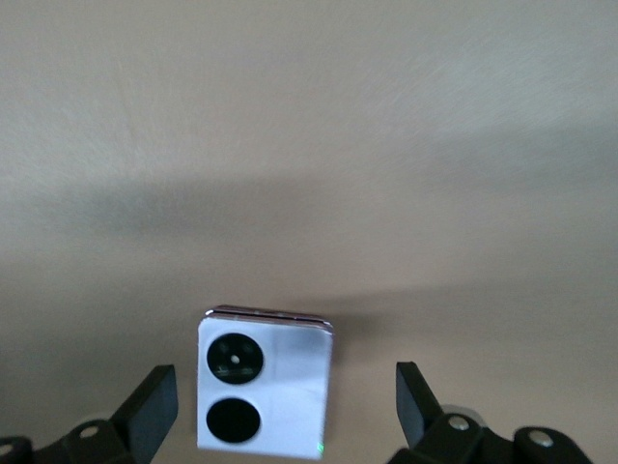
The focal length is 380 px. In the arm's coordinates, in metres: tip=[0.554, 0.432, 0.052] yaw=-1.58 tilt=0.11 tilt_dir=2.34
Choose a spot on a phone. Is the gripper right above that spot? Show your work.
Phone: at (263, 358)
Spot straight below the gripper: (296, 330)
Error right in the picture ≈ -0.018 m
Error up in the picture ≈ -0.016 m
Picture right, in the arm's axes = (cos(yaw), sin(yaw)) = (cos(-1.58), sin(-1.58)) = (-0.009, -1.000)
Picture up, in the arm's axes = (-sin(yaw), cos(yaw)) = (1.000, -0.009)
Move = error right * picture right + error up * picture up = -0.018 * (-0.009, -1.000) + (-0.016) * (1.000, -0.009) = (-0.016, 0.018) m
Goal = tip + move = (0.554, 0.432) + (-0.016, 0.018) = (0.538, 0.450) m
Length of the move = sqrt((-0.016)^2 + 0.018^2) = 0.024 m
Lined up (within 0.02 m)? 0.024 >= 0.02, so no
